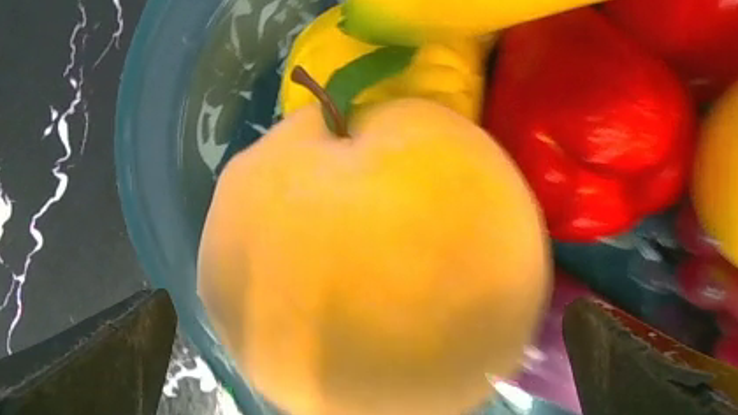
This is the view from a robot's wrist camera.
If the blurred orange peach-like fruit seen at (373,261) were pushed straight away from the red fruit seen at (587,120), which way would it move from the camera's view, right or left?

left

To move the blurred orange peach-like fruit seen at (373,261) onto the spot of the red fruit seen at (587,120) by the shortest path, which way does it go in the image, left or right?

right

Starting a slow downward pan at the top of the picture, which would a viewer see before the other: the red fruit seen at (587,120) or the blurred orange peach-like fruit seen at (373,261)?

the red fruit

A caption banner slides in from one edge of the photo. From which edge, top or bottom, must it come to cover the red fruit seen at (587,120) before the blurred orange peach-like fruit seen at (373,261)?

top

